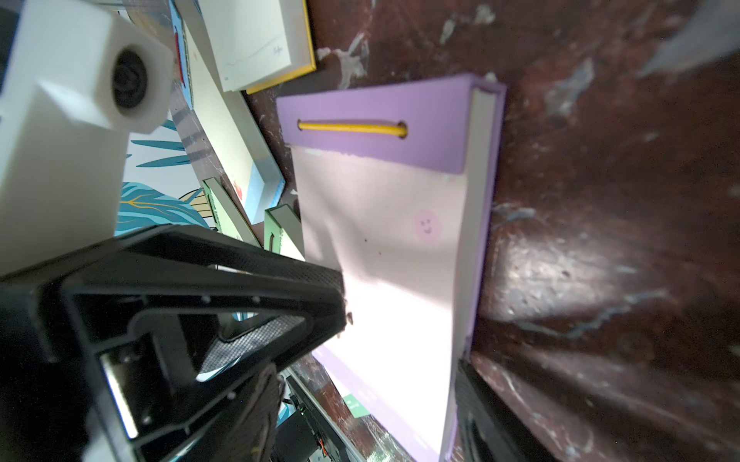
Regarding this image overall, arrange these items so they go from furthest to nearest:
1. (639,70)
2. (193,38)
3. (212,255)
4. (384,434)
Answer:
(384,434), (193,38), (212,255), (639,70)

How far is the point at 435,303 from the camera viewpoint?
0.09m

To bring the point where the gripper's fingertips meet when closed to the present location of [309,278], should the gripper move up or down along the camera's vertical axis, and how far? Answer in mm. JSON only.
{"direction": "up", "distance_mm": 28}

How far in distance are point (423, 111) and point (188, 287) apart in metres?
0.08

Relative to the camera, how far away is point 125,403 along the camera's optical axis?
7.8cm

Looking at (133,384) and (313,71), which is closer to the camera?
(133,384)

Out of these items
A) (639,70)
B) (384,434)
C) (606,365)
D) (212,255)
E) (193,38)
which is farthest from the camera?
(384,434)

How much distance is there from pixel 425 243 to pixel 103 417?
0.11 m

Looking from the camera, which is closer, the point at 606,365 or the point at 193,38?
the point at 606,365

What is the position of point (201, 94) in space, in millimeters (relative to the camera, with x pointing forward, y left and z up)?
(214, 134, 102)

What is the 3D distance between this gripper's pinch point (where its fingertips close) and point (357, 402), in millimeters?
126

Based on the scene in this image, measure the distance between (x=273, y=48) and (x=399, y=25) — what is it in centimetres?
6.0

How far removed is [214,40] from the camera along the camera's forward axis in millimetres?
152

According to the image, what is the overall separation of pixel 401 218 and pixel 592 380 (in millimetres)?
68

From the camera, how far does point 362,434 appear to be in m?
0.27

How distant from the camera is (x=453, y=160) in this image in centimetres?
6.2

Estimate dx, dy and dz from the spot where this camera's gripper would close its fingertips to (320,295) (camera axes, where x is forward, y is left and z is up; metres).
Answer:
(0.003, 0.017, 0.027)

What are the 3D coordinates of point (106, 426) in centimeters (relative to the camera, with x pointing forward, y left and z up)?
(7.7, 7.6, -5.6)

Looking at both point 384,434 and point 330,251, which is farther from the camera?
point 384,434

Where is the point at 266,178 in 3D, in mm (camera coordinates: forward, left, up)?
(178, 66, 31)

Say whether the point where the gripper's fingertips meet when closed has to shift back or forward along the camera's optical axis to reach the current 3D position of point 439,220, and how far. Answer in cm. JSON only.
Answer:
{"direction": "back", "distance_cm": 2.1}

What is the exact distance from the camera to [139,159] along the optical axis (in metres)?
0.54

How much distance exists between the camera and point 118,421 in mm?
77

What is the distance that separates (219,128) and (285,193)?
0.08m

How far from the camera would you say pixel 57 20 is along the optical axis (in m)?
0.07

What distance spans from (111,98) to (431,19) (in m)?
0.10

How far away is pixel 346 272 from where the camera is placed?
0.12 meters
